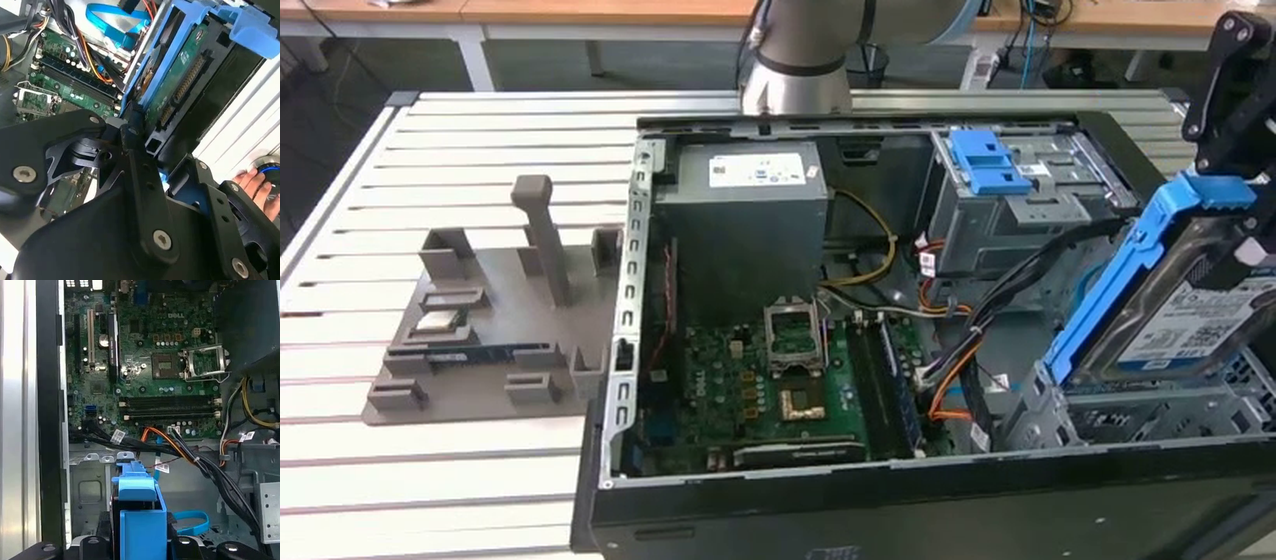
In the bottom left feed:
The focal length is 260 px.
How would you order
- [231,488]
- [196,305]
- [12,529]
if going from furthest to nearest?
[196,305], [12,529], [231,488]

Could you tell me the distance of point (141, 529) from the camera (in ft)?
0.387

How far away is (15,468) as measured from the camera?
393mm

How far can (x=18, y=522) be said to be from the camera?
384mm

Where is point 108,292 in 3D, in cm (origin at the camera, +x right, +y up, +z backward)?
(-5.2, 20.9, -42.1)

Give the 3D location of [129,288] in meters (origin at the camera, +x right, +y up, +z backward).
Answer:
(-0.017, 0.208, -0.409)

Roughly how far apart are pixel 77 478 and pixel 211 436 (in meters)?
0.225

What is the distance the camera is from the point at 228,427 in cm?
42.3

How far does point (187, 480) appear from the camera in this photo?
0.431 m

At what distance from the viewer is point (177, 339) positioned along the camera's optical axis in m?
0.425

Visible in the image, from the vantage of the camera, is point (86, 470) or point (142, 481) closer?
point (142, 481)

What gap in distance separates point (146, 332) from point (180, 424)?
0.159m

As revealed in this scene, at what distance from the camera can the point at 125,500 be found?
0.124m

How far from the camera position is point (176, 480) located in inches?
16.85

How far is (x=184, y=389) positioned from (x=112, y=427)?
13.2cm

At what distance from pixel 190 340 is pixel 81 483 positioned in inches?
11.50

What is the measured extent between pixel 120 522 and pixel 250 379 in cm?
39.3

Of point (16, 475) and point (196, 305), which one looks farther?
point (196, 305)

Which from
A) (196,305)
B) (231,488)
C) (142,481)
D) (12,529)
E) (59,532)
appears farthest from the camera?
(196,305)

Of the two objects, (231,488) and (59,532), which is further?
(231,488)

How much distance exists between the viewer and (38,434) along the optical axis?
0.236 metres

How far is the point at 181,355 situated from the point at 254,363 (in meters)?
0.116

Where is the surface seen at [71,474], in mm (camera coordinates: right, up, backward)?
(-109, -87, -402)
